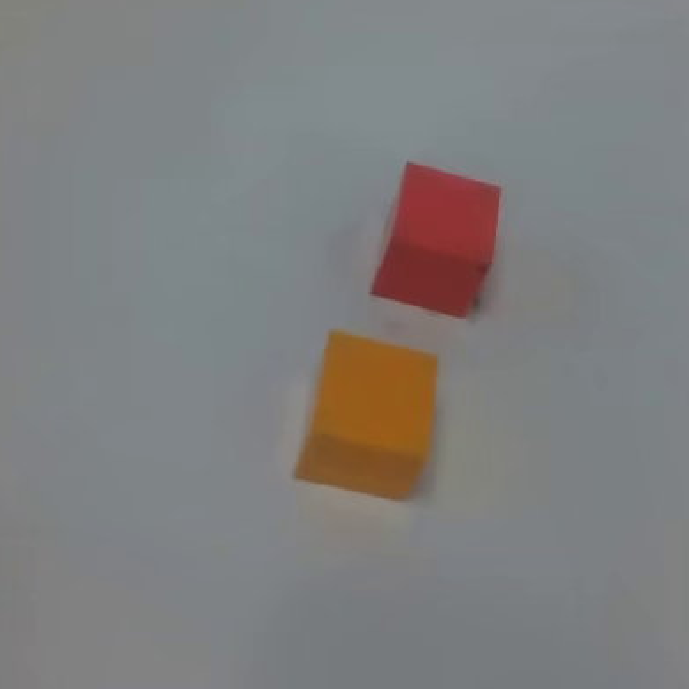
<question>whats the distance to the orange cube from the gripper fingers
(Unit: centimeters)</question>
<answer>24cm</answer>
